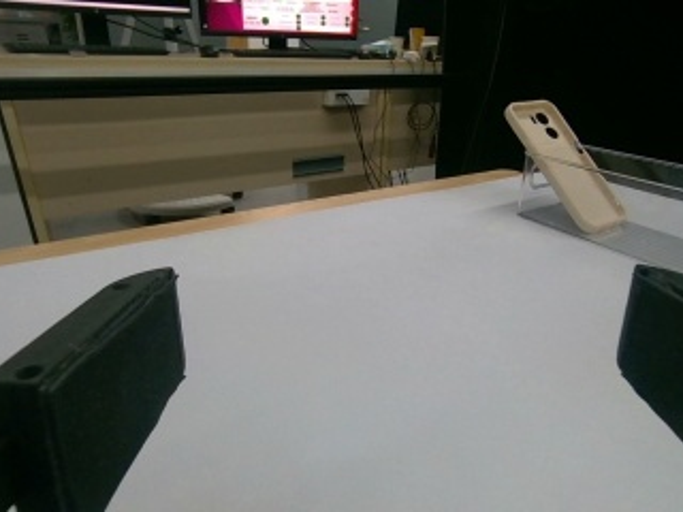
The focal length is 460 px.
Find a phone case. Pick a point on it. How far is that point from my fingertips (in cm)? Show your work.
Where the fingertips would meet: at (393, 282), depth ≈ 11.2 cm
Phone case: at (547, 135), depth ≈ 52.3 cm
Ahead = object depth - fingertip depth = 52.3 - 11.2 = 41.1 cm
Right of the fingertips ≈ 21.5 cm
Down from the fingertips ≈ -14.3 cm
Distance = √(ahead² + right² + down²) = √(41.1² + 21.5² + (-14.3)²) = 48.5 cm
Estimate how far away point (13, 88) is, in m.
0.902
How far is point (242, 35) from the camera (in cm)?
173.5
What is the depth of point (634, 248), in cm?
43.8
